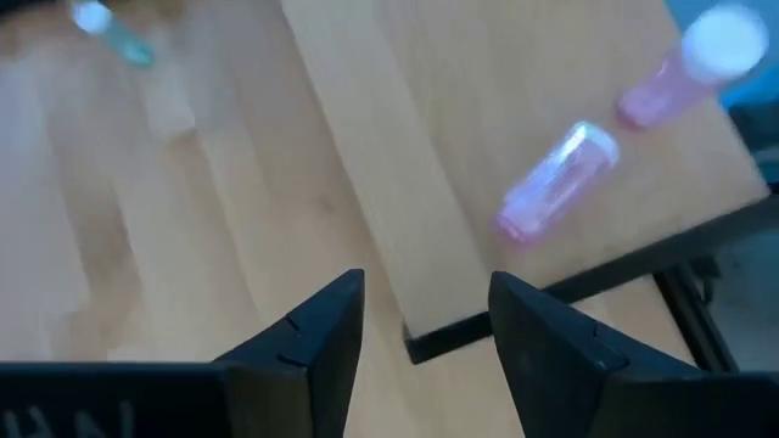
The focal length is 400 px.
Judging by the wrist camera, the tool tip reaches alignment with the white cap located at (101, 17) by moving up.
Seen from the camera, the pink bottle located at (582, 158) lies at a depth of 19.7cm.
Relative to the camera, the white cap located at (101, 17) sits at a depth of 33.3cm.
The sideways correction needed to align the end effector with the white cap located at (101, 17) is 26.0cm left.
The gripper, to aim squarely at the pink bottle located at (582, 158), must move in the image up.
In the photo, the pink bottle located at (582, 158) is found to the right of the gripper.
